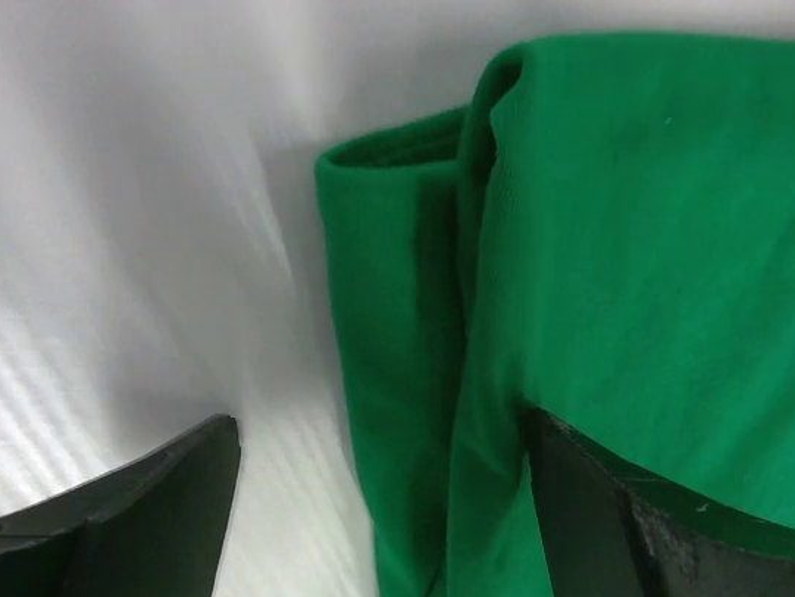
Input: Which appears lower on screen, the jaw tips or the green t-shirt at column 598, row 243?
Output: the jaw tips
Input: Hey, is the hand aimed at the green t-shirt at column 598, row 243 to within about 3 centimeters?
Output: no
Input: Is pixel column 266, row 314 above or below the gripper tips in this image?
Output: above
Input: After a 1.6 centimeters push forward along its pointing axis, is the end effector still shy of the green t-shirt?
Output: yes
